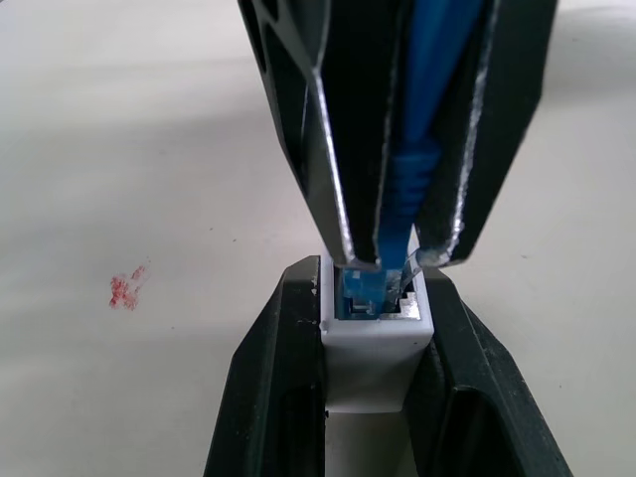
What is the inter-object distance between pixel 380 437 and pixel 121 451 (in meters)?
0.059

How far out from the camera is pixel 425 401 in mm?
67

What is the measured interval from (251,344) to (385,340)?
2.3 centimetres

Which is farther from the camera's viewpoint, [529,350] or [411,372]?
[529,350]

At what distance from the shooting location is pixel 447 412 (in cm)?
6.1

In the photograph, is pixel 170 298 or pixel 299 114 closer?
pixel 299 114

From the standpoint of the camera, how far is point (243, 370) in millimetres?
63

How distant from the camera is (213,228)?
0.126 meters

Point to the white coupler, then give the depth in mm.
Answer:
(373,363), 70 mm

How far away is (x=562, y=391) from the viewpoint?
0.092 meters

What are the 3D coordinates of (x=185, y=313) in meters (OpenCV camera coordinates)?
(-0.037, 0.021, 0.109)

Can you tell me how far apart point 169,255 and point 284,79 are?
0.255 ft

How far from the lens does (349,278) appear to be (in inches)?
2.55

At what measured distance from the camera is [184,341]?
10.5 centimetres

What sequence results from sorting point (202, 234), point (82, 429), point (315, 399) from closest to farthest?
1. point (315, 399)
2. point (82, 429)
3. point (202, 234)

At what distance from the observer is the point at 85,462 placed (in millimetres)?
87

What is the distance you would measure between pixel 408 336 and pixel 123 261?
0.093 metres

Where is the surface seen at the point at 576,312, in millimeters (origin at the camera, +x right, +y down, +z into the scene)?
(69, 20, 104)
